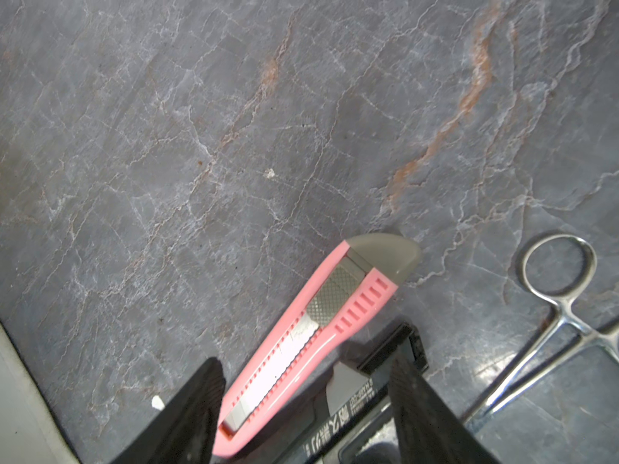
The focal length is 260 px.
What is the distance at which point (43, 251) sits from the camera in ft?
0.705

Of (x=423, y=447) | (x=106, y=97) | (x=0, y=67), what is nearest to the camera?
(x=423, y=447)

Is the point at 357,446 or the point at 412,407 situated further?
the point at 357,446

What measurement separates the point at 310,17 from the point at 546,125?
13.5cm

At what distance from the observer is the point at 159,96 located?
0.604 feet

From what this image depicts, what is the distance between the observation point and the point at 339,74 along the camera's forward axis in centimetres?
14.8

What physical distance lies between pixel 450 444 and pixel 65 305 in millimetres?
272

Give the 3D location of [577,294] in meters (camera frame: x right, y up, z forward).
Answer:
(0.114, -0.025, 0.115)

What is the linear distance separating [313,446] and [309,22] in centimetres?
22.0

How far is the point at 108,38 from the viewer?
0.657ft

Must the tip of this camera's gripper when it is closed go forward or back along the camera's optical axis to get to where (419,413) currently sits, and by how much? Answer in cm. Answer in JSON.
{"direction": "back", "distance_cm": 1.7}

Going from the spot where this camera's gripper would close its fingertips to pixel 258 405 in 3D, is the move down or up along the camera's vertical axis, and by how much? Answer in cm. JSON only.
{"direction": "down", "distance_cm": 4.2}

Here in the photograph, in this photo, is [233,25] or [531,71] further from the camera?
[233,25]

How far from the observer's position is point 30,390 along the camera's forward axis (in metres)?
0.211

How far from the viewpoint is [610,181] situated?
0.375 feet

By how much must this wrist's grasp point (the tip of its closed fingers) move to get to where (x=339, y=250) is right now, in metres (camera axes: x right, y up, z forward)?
(0.017, 0.040, 0.036)

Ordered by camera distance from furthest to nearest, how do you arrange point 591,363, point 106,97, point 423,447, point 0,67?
point 0,67, point 106,97, point 591,363, point 423,447

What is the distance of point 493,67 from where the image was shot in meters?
0.127

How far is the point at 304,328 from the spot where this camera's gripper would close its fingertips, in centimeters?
4.3

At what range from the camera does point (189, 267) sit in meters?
0.173

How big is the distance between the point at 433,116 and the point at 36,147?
318mm

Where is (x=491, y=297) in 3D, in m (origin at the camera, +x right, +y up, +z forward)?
(0.085, -0.028, 0.126)

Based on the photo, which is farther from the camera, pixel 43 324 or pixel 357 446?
pixel 43 324

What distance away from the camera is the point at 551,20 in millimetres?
121

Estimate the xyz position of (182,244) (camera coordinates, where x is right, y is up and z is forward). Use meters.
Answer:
(-0.087, -0.008, 0.175)

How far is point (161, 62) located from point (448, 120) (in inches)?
7.70
